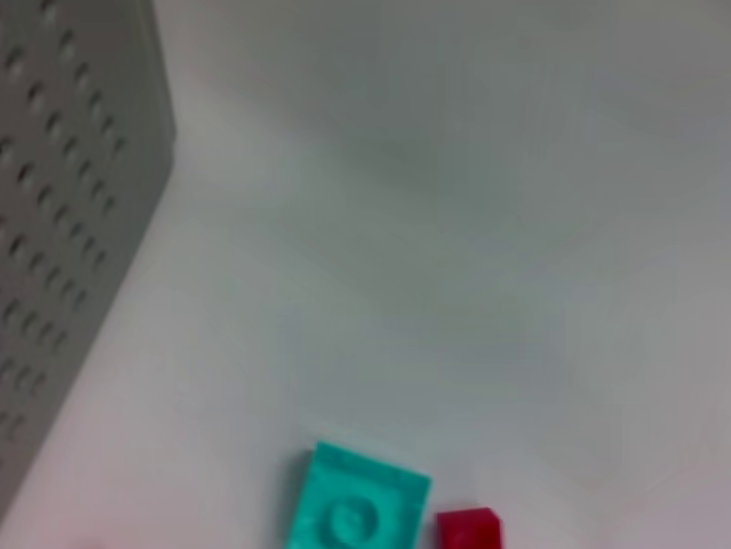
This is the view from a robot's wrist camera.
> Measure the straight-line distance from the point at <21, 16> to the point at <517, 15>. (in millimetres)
171
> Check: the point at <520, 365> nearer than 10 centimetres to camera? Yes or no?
No
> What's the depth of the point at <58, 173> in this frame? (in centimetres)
13.7
